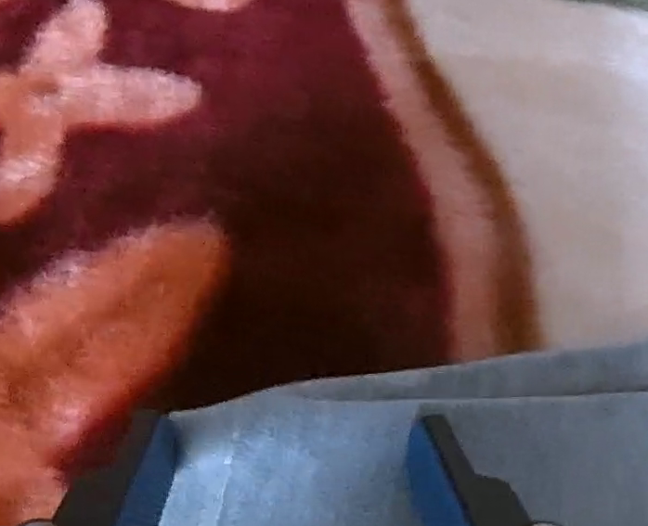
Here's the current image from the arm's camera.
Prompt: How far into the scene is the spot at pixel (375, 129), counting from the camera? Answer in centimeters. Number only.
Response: 18.0

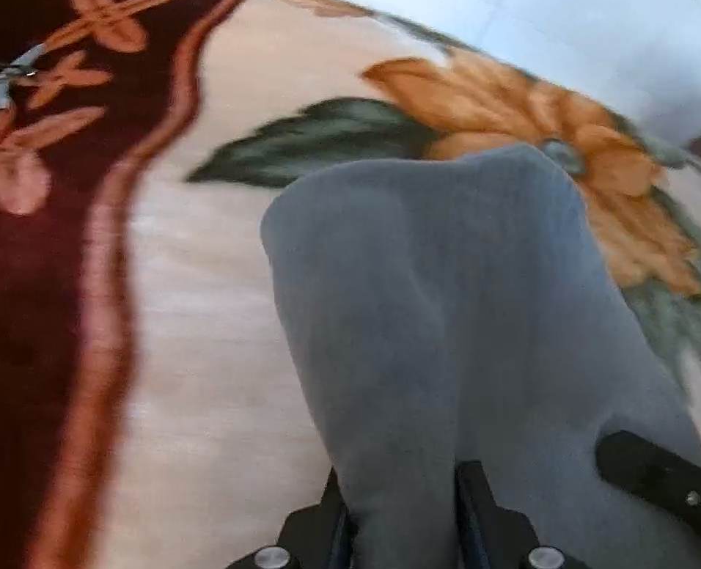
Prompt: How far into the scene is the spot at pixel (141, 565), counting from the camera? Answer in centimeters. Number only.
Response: 13.1

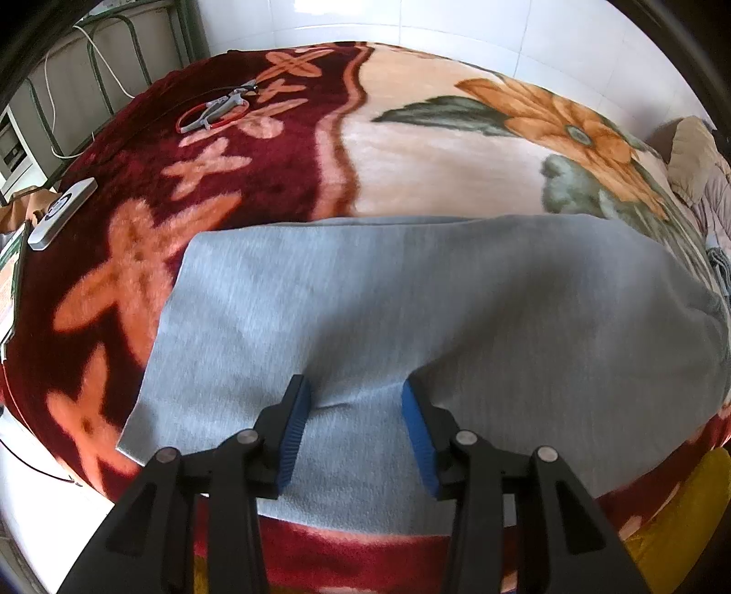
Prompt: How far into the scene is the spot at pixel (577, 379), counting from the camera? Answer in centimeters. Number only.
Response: 11.3

